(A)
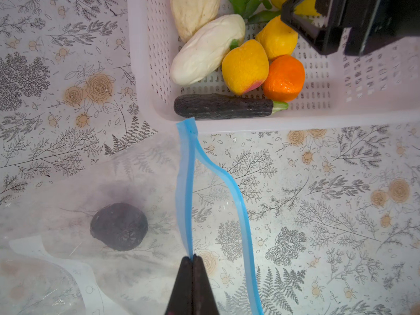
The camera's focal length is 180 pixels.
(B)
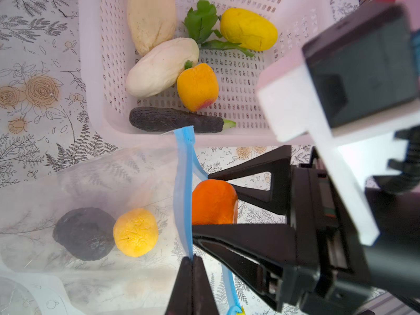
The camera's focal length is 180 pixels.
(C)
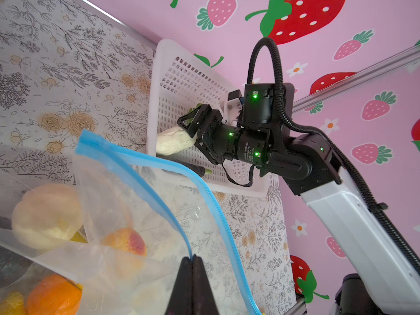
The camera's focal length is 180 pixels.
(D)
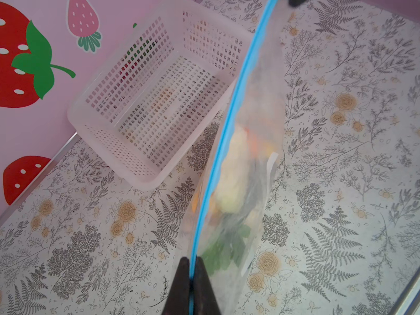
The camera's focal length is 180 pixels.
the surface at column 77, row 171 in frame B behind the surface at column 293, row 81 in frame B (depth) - 16.7 cm
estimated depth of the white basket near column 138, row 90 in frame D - 45.1 cm
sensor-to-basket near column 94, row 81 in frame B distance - 17.1 cm
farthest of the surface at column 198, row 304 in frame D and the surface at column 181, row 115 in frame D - The surface at column 181, row 115 in frame D
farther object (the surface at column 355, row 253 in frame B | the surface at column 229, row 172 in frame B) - The surface at column 229, row 172 in frame B
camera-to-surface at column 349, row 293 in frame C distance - 30.1 cm
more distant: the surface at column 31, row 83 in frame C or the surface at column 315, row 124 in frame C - The surface at column 315, row 124 in frame C
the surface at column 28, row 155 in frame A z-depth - 24.7 cm
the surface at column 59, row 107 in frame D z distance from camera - 40.6 cm
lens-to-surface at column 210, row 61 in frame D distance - 45.4 cm
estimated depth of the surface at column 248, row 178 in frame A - 30.2 cm
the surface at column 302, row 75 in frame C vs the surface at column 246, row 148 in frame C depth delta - 37.9 cm
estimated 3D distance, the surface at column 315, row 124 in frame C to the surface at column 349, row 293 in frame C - 62.6 cm
